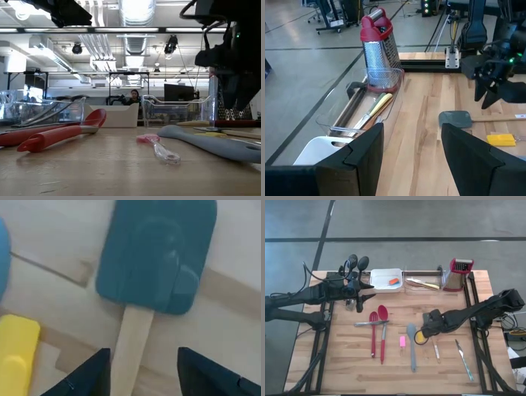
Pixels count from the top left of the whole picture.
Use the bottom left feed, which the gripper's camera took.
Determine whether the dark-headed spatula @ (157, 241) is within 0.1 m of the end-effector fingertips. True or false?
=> True.
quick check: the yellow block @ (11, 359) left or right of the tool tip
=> Left.
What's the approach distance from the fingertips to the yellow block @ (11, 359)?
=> About 0.041 m.
